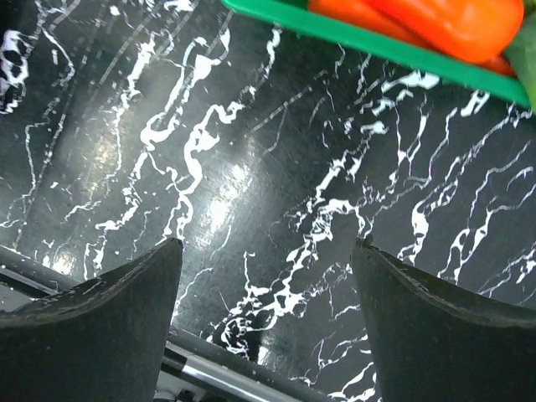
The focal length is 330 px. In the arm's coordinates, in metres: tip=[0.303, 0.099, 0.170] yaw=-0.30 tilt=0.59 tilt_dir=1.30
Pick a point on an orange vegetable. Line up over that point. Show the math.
Orange vegetable: pixel (470, 29)
Going straight down, the gripper lands at: (272, 176)
Error right in the image ≈ 0.119 m
Error up in the image ≈ 0.106 m
Image right, in the arm's axes = (cos(yaw), sin(yaw)) = (cos(-0.30), sin(-0.30)) = (0.955, -0.296)
Image up, in the arm's axes = (-sin(yaw), cos(yaw)) = (0.296, 0.955)
Move = error right × image right + error up × image up = 0.119 × (0.955, -0.296) + 0.106 × (0.296, 0.955) = (0.145, 0.066) m
Target = tip + move = (0.303, 0.099) + (0.145, 0.066) = (0.448, 0.165) m
Length of the move = √(0.145² + 0.066²) = 0.159 m
Lined up already (within 0.02 m)? 0.159 ≥ 0.02, so no
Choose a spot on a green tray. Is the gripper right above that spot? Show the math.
Green tray: pixel (291, 14)
Going straight down, the gripper lands at: (272, 176)
Error right in the image ≈ 0.013 m
Error up in the image ≈ 0.118 m
Image right, in the arm's axes = (cos(yaw), sin(yaw)) = (cos(-0.30), sin(-0.30)) = (0.955, -0.296)
Image up, in the arm's axes = (-sin(yaw), cos(yaw)) = (0.296, 0.955)
Move = error right × image right + error up × image up = 0.013 × (0.955, -0.296) + 0.118 × (0.296, 0.955) = (0.047, 0.109) m
Target = tip + move = (0.303, 0.099) + (0.047, 0.109) = (0.350, 0.208) m
Length of the move = √(0.047² + 0.109²) = 0.119 m
Lined up (within 0.02 m)? 0.119 ≥ 0.02, so no
